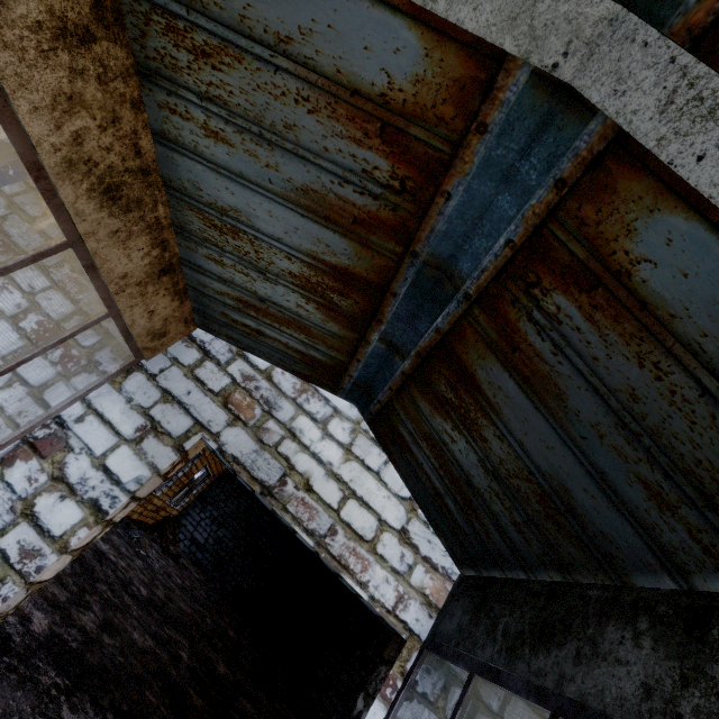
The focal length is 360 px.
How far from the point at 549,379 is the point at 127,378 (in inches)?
135

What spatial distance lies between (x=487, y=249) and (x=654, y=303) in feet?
2.35

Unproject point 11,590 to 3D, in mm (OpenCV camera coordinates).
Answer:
(-2363, 1569, 2443)

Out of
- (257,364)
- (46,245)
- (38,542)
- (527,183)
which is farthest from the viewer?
(257,364)

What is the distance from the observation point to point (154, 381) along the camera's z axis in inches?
131

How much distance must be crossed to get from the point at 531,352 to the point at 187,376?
301cm

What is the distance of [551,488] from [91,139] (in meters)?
3.00

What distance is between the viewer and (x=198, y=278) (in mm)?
2977

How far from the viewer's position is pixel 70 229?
2.05m

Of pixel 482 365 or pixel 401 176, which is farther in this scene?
pixel 482 365

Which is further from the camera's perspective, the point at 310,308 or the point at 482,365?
the point at 310,308

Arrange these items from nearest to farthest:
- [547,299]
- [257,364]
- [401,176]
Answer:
[547,299]
[401,176]
[257,364]

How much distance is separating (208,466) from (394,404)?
16.4m

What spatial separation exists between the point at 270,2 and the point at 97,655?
6.38 m

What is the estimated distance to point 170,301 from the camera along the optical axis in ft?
10.1

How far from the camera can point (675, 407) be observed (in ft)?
4.35

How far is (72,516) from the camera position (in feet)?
8.91

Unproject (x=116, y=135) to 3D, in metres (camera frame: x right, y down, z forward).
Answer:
(-1.26, -1.16, 1.87)

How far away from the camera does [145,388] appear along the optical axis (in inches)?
130

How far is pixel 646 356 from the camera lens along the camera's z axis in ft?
4.41

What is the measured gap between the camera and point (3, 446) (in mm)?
2773

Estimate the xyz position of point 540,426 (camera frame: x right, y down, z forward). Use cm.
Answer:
(94, 35, 187)

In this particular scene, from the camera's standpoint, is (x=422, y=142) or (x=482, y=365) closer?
(x=422, y=142)
